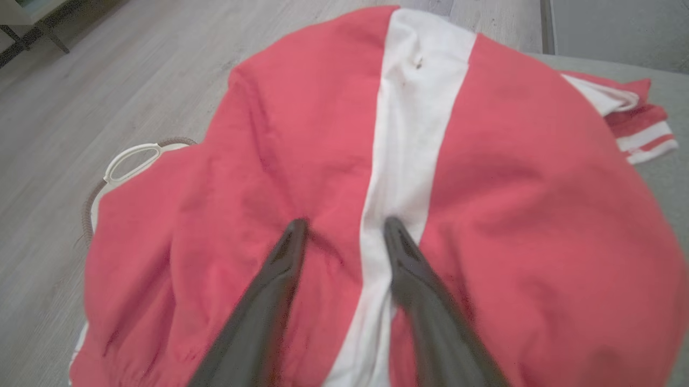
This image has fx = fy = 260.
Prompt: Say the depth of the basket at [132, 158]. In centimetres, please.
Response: 55.2 centimetres

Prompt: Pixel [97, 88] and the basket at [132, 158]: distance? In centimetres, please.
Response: 64.7 centimetres

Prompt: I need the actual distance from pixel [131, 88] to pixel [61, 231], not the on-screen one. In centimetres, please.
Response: 52.9 centimetres

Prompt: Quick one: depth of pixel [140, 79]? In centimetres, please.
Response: 90.5 centimetres

